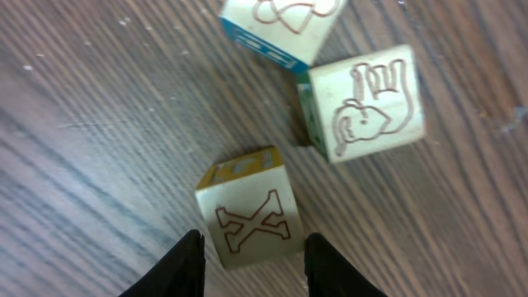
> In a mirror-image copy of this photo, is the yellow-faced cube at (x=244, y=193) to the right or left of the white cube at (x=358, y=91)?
Right.
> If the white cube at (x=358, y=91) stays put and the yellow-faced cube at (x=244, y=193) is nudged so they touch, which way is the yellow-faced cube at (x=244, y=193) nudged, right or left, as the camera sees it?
Right.
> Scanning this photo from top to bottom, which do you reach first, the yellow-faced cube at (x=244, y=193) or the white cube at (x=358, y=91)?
The white cube.
